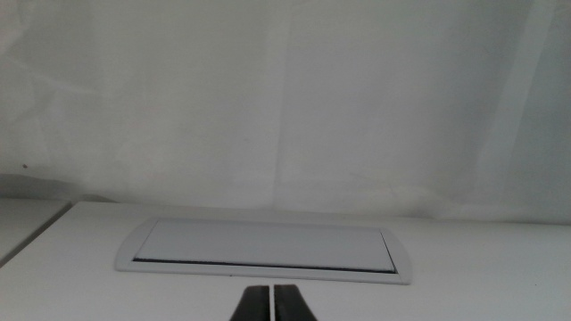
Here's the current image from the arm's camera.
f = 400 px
- pixel (487, 205)/the panel at (266, 250) closer to camera: the panel at (266, 250)
- pixel (3, 278) distance to camera: 42.0cm
- spatial distance the panel at (266, 250) to pixel (547, 100): 40.1cm
- depth at pixel (44, 233): 50.7cm
- pixel (211, 68) depth estimate: 50.5cm
- estimated 3D distance, pixel (3, 278) to pixel (356, 179): 43.1cm
- pixel (124, 143) camera distance: 55.4cm
- pixel (547, 100) distance from lens: 51.4cm
